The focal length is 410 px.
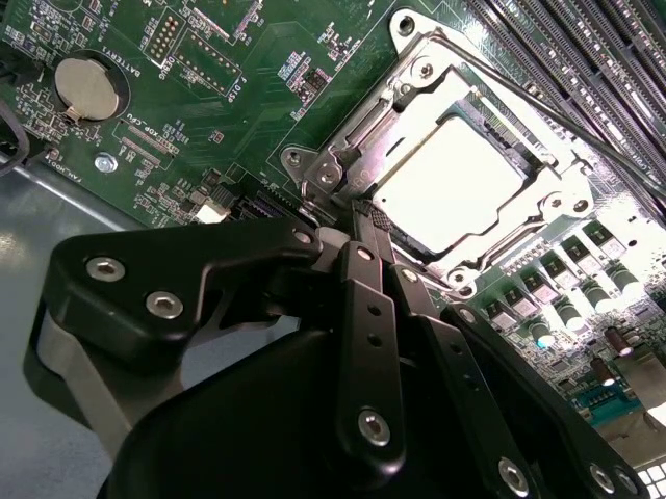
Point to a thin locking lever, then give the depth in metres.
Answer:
(520, 95), 0.132 metres

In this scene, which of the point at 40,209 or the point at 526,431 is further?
the point at 40,209

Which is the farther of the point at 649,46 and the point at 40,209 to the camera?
the point at 40,209

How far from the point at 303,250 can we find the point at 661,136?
12.9 centimetres

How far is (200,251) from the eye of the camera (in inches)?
3.56

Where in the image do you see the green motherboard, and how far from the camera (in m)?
(207, 115), 0.141 m

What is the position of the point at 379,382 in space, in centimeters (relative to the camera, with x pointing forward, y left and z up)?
(7.5, -0.9, -2.5)

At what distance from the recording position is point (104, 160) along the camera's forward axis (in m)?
0.15

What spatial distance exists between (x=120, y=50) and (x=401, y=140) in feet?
0.31

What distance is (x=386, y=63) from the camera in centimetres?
13.0

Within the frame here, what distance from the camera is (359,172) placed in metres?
0.14

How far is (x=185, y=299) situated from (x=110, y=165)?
0.10 metres

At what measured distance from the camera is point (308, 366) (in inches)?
3.21

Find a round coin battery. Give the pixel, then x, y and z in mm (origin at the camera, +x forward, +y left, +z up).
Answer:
(86, 88), at (131, 78, 51)

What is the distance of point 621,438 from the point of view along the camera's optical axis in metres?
0.20

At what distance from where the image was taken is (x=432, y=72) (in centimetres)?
12.5

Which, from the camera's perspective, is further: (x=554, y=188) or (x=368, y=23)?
(x=554, y=188)

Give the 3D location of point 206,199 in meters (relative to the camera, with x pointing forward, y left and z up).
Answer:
(0.146, 0.044, 0.017)

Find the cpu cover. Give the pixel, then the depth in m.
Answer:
(458, 176), 0.142 m

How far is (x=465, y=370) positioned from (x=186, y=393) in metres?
0.06

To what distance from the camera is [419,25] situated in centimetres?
12.2
